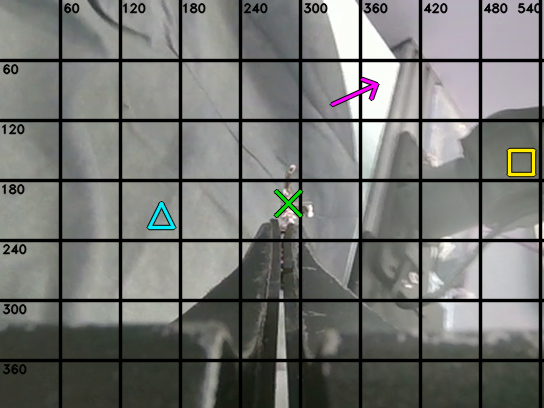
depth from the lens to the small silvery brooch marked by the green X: 162mm.
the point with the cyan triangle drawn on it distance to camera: 264mm.
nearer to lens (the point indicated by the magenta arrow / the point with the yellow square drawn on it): The point with the yellow square drawn on it.
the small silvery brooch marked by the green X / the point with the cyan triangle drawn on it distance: 119mm.
